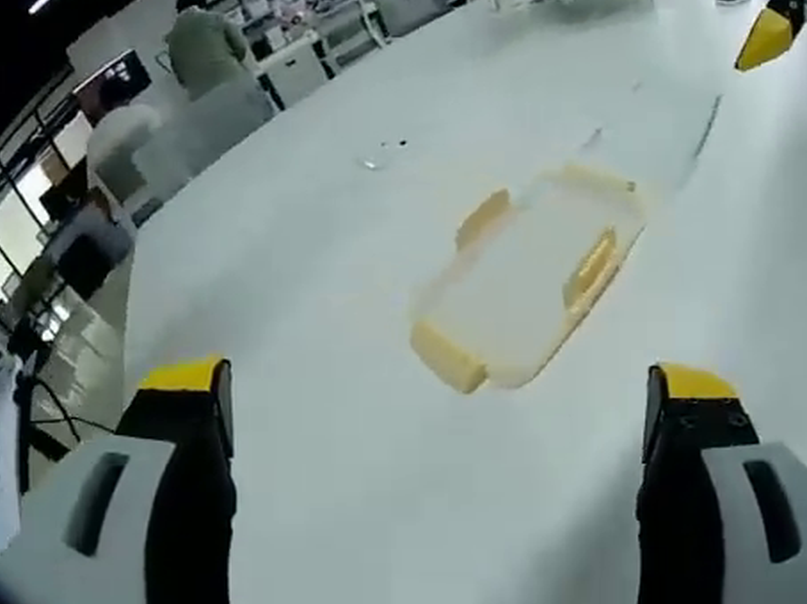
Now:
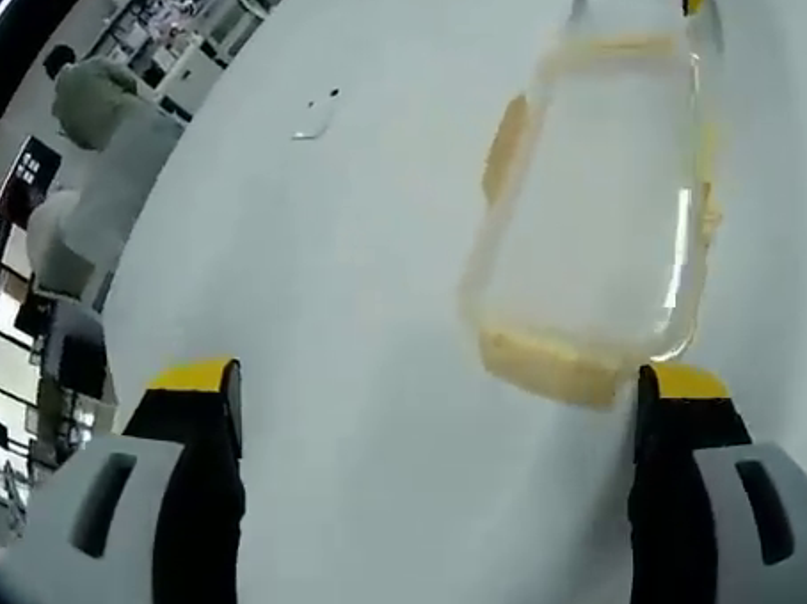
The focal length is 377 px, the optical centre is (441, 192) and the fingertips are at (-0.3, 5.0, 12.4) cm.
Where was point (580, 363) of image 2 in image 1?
[481, 368]
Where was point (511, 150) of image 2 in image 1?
[488, 223]
